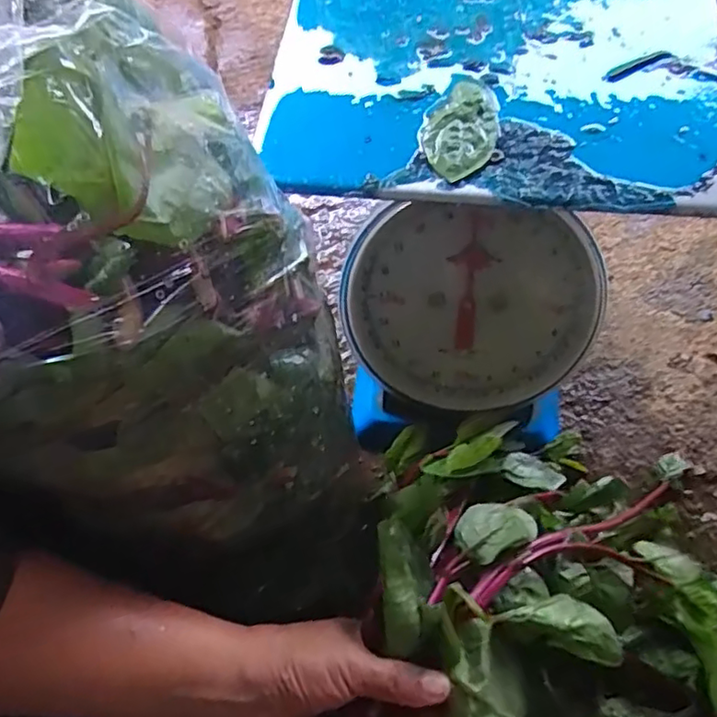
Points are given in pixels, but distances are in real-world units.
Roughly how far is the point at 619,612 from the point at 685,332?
1.034 ft

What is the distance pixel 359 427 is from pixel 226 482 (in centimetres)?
26.9

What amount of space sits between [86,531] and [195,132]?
0.701ft

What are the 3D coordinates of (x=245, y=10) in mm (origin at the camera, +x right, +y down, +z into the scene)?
(-167, -514, 899)

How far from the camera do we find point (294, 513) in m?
0.39

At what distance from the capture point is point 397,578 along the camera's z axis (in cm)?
34.9

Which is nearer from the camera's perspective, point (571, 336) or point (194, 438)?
point (194, 438)

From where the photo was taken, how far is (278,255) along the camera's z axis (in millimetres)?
252

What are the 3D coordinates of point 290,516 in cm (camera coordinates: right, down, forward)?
(-4.4, 10.2, 39.1)

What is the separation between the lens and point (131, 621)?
309mm

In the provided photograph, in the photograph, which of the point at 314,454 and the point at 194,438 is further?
the point at 314,454

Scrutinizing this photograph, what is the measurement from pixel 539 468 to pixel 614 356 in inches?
5.88

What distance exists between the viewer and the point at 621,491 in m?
0.48

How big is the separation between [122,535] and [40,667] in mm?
68

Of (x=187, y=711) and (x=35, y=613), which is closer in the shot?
(x=35, y=613)

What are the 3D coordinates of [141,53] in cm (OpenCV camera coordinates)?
(-6.2, -8.7, 17.3)

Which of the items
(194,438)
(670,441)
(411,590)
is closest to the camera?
(194,438)

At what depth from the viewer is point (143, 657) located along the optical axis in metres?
0.30

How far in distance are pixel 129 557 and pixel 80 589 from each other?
0.04 meters

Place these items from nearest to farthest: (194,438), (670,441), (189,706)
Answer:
(194,438)
(189,706)
(670,441)

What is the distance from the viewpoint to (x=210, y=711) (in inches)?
12.57

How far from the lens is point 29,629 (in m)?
0.28

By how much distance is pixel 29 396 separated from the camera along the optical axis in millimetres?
210
